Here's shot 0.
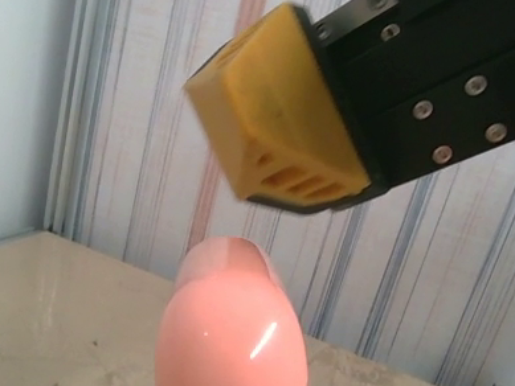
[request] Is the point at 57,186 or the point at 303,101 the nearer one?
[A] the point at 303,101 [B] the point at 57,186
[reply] [A] the point at 303,101
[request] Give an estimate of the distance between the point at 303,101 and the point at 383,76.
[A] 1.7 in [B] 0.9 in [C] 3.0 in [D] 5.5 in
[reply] [A] 1.7 in
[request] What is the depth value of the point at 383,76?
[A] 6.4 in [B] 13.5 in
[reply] [A] 6.4 in
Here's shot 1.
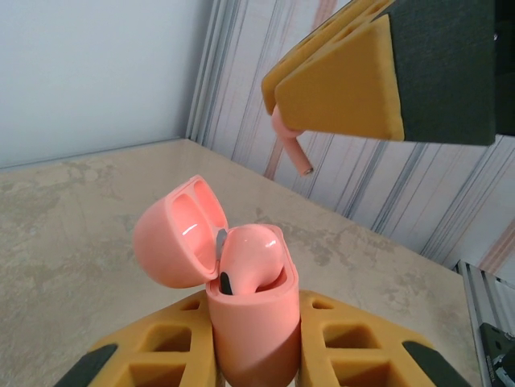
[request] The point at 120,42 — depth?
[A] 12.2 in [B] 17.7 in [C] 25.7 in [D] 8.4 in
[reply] [C] 25.7 in
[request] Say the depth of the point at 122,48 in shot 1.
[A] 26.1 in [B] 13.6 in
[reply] [A] 26.1 in
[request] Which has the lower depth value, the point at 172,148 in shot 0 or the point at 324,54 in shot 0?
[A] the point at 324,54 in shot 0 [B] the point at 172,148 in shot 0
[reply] [A] the point at 324,54 in shot 0
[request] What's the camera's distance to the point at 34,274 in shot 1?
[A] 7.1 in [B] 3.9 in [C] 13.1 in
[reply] [C] 13.1 in
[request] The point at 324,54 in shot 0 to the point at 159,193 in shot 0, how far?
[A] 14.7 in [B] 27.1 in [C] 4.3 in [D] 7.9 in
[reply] [B] 27.1 in
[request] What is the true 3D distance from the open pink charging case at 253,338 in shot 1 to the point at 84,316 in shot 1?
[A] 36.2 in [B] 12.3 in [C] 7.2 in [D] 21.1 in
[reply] [B] 12.3 in
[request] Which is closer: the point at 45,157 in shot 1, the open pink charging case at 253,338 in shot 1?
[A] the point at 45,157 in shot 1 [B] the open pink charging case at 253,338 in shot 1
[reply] [B] the open pink charging case at 253,338 in shot 1
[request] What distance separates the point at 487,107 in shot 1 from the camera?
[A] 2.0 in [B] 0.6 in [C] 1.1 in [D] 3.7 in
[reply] [D] 3.7 in
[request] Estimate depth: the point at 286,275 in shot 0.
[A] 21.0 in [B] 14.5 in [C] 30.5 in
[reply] [C] 30.5 in
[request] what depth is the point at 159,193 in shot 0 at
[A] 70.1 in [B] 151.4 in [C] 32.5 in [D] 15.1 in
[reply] [C] 32.5 in
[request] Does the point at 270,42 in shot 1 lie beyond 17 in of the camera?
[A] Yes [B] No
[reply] [A] Yes
